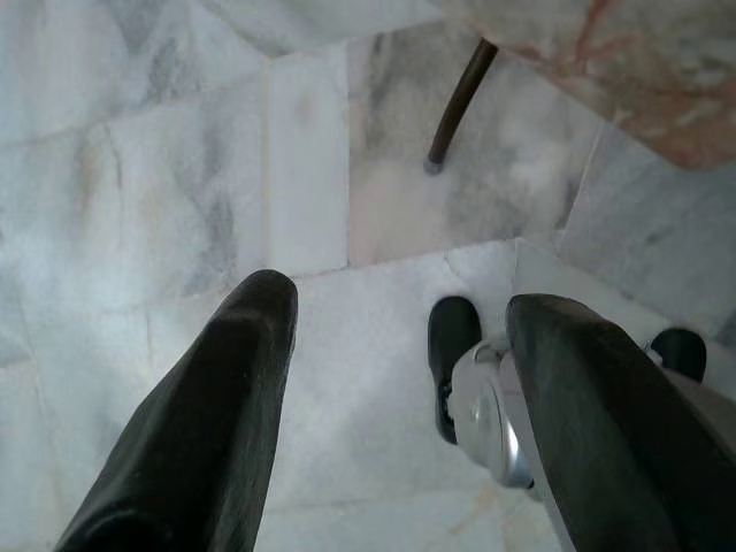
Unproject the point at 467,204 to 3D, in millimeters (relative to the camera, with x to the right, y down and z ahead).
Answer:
(131, -98, 636)

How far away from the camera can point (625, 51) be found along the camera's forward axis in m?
0.29

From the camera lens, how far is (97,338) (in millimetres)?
692

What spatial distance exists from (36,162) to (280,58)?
40.0 cm

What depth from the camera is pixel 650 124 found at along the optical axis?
341 mm

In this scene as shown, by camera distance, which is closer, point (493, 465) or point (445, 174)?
point (493, 465)

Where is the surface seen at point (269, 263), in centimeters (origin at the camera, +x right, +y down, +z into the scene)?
(-14.4, -1.8, 66.4)

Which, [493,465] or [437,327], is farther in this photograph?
[437,327]

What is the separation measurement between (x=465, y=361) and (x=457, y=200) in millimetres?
332

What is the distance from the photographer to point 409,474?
0.65m

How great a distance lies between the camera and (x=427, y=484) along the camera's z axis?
643 mm

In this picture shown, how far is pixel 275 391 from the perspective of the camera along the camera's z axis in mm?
82

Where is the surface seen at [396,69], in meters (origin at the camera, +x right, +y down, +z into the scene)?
(0.035, -0.285, 0.642)

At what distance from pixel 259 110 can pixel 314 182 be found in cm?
13.1

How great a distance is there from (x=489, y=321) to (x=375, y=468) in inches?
10.17

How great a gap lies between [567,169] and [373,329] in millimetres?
340

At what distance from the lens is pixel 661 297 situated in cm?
61.7

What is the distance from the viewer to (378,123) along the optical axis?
644 millimetres

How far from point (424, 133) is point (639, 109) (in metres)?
0.34

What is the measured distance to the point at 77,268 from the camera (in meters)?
0.69
